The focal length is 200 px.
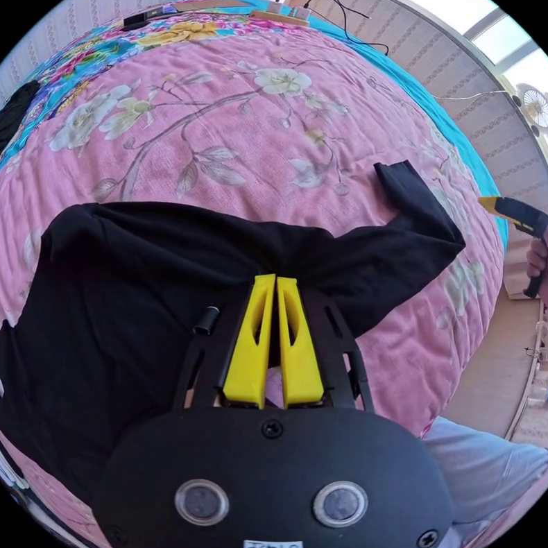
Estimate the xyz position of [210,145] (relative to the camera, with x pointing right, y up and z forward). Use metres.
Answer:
(-0.104, 0.206, 0.265)

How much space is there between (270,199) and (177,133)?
7.84 inches

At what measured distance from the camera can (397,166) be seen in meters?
0.362

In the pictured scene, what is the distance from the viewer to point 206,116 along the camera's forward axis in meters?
0.266

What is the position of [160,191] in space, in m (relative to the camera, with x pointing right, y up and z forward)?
(-0.167, 0.120, 0.243)

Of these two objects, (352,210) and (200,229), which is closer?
(200,229)

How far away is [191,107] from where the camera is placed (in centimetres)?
26.0

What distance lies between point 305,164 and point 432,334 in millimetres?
415

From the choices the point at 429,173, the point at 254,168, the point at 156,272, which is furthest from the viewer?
the point at 429,173

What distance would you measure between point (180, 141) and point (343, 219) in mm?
301

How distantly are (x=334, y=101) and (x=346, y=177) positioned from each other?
0.793 feet

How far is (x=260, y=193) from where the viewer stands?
27.8cm

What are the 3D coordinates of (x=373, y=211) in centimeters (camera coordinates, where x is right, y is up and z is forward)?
(18.5, 11.7, 32.4)

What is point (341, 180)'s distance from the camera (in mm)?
319

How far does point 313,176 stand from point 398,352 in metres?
0.342

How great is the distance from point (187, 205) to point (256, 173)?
0.118 meters

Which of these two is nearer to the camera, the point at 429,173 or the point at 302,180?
the point at 302,180

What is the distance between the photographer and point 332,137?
328 mm

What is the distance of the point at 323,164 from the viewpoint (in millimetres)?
314

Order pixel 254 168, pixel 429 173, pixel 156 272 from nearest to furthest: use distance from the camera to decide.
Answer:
pixel 156 272, pixel 254 168, pixel 429 173

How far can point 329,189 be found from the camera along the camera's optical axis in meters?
0.309

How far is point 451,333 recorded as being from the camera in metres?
0.328

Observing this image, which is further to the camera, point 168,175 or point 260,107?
point 260,107
